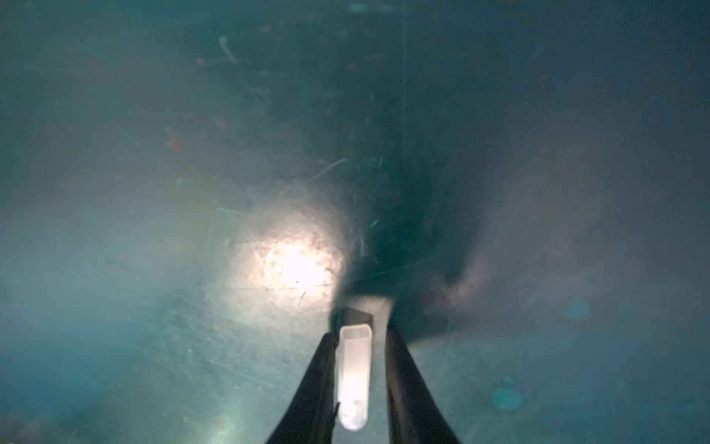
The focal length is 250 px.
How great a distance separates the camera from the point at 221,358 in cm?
10.8

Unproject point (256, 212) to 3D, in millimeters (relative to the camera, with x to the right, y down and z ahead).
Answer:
(-31, 1, 79)

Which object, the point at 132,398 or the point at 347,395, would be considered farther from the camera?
the point at 132,398

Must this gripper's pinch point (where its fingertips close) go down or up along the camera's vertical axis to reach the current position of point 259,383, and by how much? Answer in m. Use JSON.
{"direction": "down", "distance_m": 0.022}

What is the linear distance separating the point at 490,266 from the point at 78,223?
0.465 ft

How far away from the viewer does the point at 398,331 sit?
9.0cm

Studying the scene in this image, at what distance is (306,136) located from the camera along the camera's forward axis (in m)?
0.068

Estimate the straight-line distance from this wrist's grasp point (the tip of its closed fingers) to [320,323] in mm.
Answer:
17

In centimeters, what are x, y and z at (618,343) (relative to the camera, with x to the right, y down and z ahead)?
(8.6, 4.2, 8.2)

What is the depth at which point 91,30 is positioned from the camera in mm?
64

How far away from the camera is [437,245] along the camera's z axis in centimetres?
7.6

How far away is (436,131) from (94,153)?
103mm

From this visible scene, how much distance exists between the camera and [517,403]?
98mm

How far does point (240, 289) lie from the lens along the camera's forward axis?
9.2cm

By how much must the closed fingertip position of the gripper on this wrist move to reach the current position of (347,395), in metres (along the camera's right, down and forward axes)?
(-0.004, 0.016, 0.000)

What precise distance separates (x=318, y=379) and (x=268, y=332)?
1.43 inches

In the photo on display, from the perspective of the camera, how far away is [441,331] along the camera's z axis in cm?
8.8

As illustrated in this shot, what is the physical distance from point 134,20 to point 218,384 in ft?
0.432

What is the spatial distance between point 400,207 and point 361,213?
12 mm

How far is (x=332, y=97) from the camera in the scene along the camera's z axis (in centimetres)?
6.4

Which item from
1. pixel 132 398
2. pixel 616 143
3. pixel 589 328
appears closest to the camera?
pixel 616 143

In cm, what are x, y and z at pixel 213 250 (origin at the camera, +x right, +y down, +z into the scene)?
(-4.9, 1.3, 8.7)

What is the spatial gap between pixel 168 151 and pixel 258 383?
9.7 centimetres

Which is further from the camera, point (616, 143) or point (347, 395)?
point (347, 395)

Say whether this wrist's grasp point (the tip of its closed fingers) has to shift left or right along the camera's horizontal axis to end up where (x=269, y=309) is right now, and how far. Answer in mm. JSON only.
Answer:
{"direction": "left", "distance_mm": 33}

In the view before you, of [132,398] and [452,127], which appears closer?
[452,127]

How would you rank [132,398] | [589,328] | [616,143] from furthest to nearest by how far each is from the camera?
[132,398], [589,328], [616,143]
